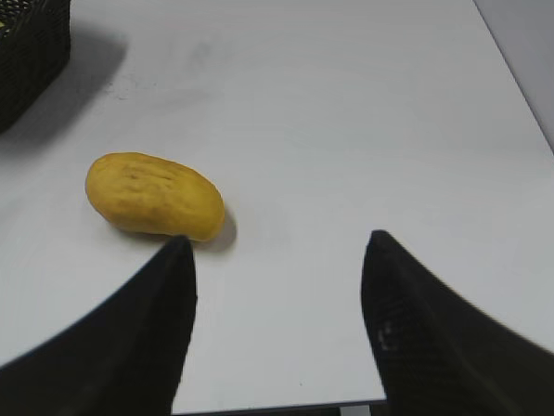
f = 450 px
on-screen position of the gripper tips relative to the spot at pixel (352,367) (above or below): above
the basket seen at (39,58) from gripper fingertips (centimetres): 40.3
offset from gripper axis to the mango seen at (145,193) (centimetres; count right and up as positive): (-9.6, -7.6)
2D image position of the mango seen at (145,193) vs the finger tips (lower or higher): higher
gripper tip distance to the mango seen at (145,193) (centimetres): 23.5
